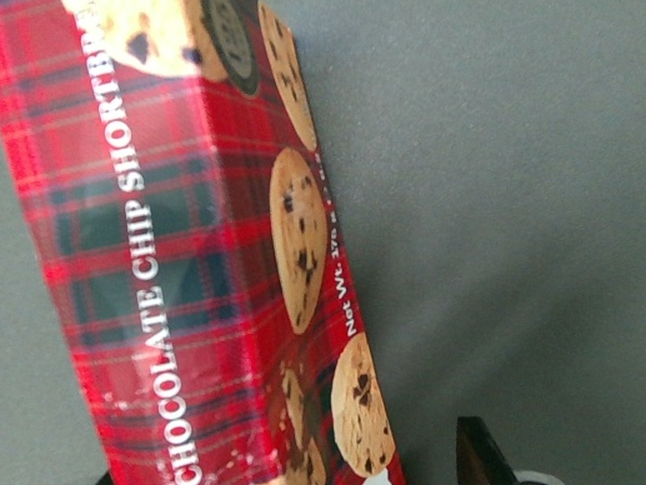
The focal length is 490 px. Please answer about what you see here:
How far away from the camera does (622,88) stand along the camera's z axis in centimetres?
15.4

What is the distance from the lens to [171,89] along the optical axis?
82mm

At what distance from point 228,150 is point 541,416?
0.145m

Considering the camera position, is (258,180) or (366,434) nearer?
(258,180)

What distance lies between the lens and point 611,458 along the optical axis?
163mm

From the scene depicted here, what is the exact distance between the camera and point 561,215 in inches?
6.25

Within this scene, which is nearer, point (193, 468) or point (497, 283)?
point (193, 468)

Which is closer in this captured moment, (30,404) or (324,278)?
(324,278)

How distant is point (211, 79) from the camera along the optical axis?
85 millimetres

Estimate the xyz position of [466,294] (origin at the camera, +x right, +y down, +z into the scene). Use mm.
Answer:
(50, 18, 165)

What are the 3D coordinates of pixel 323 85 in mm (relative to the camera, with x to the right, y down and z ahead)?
(0, -52, 165)

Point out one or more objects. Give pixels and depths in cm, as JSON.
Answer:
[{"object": "box", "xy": [216, 271], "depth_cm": 8.4}]

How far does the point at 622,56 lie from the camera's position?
0.502ft

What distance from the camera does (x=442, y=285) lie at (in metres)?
0.165

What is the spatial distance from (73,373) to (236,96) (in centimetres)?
14.0

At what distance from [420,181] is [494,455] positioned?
0.088 metres

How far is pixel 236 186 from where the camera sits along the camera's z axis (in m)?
0.087

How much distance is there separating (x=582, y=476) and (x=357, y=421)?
0.287 ft
